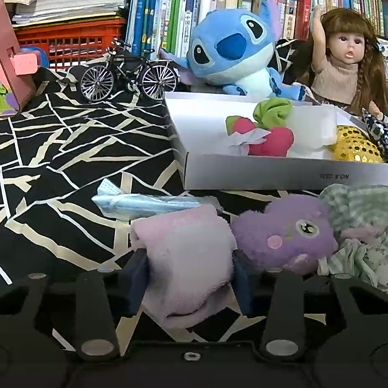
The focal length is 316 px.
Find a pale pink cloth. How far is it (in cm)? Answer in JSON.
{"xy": [185, 252], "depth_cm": 13.1}
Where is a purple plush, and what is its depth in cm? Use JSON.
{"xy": [281, 234], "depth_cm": 18.8}
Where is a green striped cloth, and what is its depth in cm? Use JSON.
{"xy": [366, 223], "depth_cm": 17.6}
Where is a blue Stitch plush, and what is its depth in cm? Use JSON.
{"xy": [231, 48], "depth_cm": 45.8}
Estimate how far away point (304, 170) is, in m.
0.288
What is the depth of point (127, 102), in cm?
51.6
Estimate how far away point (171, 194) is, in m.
0.274
